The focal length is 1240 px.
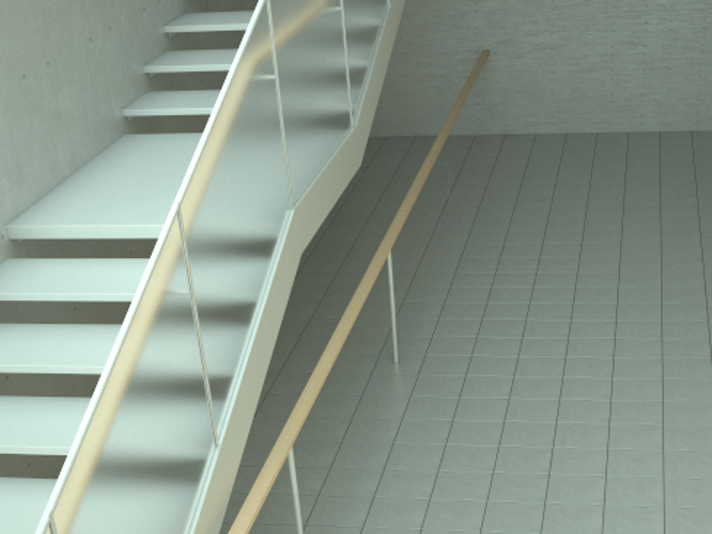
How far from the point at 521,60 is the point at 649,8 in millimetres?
1361

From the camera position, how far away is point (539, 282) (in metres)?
9.83

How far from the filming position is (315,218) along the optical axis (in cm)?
688

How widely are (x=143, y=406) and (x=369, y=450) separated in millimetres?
3182

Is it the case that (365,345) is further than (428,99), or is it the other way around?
(428,99)

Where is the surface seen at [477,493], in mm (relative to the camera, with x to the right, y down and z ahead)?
(683, 1256, 6873)

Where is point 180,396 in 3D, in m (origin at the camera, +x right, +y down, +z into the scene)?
(-0.68, 0.50, 4.82)

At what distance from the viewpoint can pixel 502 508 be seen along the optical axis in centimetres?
670

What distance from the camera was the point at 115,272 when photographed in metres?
6.45

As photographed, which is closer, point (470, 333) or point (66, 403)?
point (66, 403)

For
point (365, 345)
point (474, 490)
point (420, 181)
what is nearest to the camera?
point (474, 490)

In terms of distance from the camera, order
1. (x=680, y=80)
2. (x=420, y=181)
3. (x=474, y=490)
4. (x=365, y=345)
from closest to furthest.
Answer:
1. (x=474, y=490)
2. (x=365, y=345)
3. (x=420, y=181)
4. (x=680, y=80)

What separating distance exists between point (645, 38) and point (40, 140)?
25.6 feet

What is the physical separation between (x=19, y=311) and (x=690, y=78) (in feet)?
28.1

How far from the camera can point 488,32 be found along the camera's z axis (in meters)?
13.6

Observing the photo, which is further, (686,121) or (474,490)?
(686,121)

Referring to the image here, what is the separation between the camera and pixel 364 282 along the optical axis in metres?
7.68

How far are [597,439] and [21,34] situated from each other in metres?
3.90

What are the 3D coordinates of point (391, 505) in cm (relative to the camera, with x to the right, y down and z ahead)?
(20, 131, 683)

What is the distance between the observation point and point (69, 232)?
22.1 ft

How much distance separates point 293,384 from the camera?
27.6 feet

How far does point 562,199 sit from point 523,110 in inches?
91.0

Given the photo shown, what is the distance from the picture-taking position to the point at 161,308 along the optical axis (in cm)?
466
